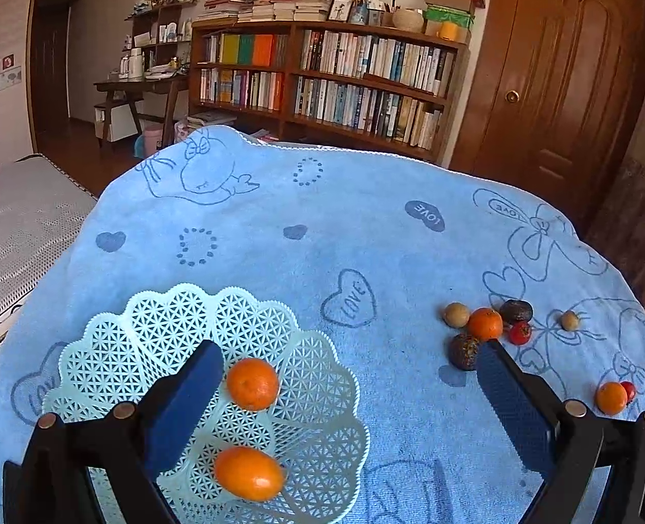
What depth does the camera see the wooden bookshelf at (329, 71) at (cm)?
Maybe 136.4 cm.

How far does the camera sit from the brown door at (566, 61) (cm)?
89.3 cm from the camera.

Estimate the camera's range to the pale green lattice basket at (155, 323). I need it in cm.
About 23.4 cm from the camera.

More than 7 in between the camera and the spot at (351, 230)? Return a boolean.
true

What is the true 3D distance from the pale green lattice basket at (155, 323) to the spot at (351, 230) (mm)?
272 mm

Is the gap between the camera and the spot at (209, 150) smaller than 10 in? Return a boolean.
false

